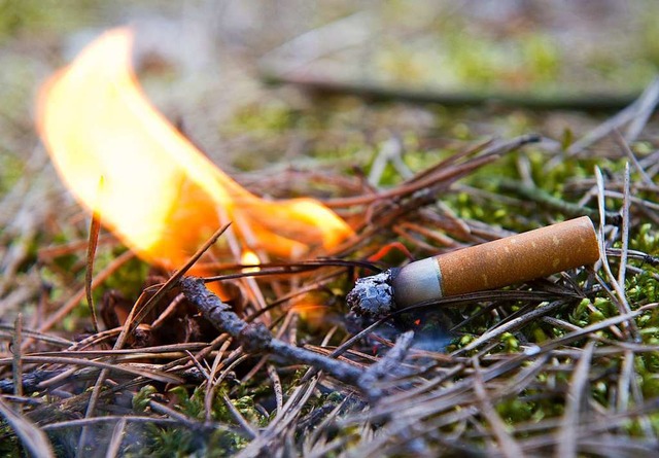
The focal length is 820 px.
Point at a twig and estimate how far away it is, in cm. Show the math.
Pixel: (447, 97)
Edge pixels: (262, 75), (632, 100)
Span in pixels = √((632 - 262)² + (100 - 75)²) = 371 px
Physical span ≈ 10.1 cm
Depth = focal length · physical span / span in pixels = 820 · 10.1 / 371 = 22.3 cm
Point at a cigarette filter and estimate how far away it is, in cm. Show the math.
Pixel: (480, 268)
Edge pixels: (348, 301), (595, 237)
Span in pixels = √((595 - 348)² + (301 - 237)²) = 255 px
Physical span ≈ 4.0 cm
Depth = focal length · physical span / span in pixels = 820 · 4.0 / 255 = 12.9 cm
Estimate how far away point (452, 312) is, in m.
0.13
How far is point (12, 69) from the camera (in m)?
0.26
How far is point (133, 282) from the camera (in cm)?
15.9
